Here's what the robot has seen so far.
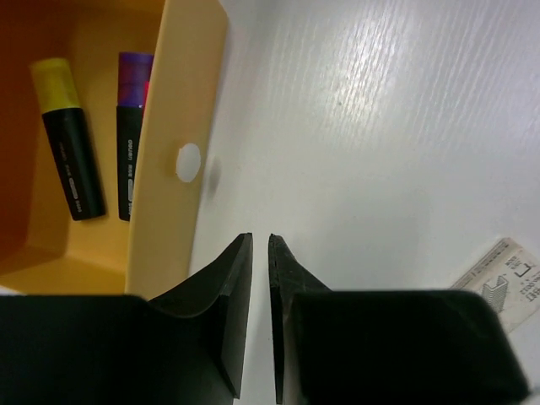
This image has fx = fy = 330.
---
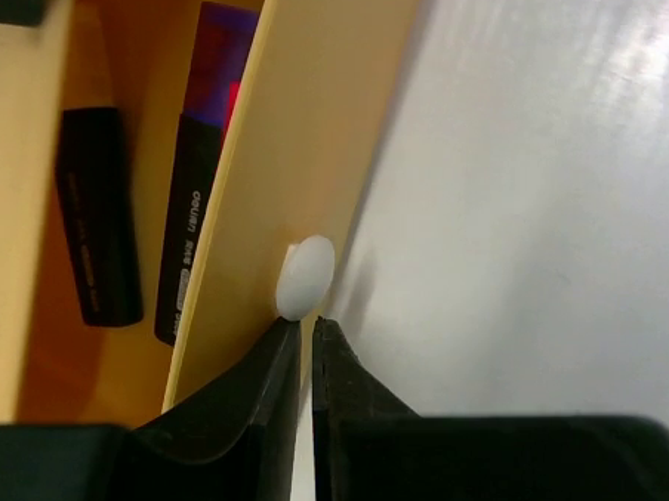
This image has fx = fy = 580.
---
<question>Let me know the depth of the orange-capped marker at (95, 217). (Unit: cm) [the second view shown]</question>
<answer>18.7cm</answer>
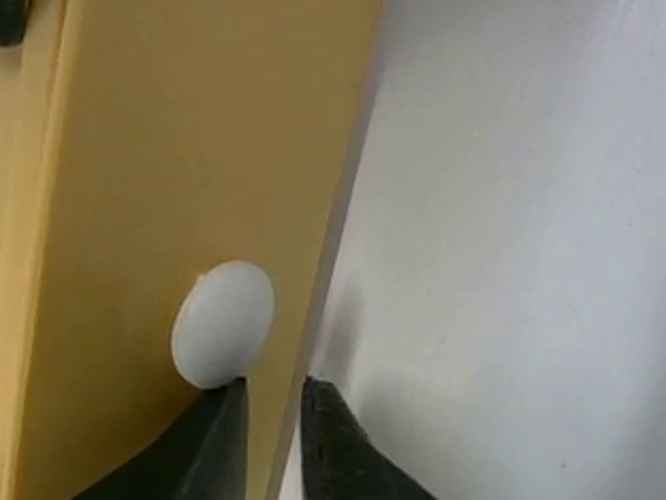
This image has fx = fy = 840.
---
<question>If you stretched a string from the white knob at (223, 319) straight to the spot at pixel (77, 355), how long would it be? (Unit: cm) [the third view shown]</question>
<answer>2.7cm</answer>
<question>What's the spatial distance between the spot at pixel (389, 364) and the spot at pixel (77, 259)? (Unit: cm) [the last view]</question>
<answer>7.4cm</answer>
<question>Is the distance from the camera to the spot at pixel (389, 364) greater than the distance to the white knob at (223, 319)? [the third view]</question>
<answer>Yep</answer>
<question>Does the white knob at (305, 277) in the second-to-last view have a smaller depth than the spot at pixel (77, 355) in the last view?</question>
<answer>Nope</answer>
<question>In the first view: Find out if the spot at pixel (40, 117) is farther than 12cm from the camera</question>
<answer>Yep</answer>
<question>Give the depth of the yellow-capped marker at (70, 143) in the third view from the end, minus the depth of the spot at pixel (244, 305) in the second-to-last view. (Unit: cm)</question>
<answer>9.4cm</answer>
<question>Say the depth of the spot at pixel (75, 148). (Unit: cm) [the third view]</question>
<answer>10.4cm</answer>
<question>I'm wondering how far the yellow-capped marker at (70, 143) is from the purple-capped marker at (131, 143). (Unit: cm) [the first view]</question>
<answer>4.7cm</answer>
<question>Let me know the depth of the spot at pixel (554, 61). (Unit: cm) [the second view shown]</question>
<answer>14.5cm</answer>
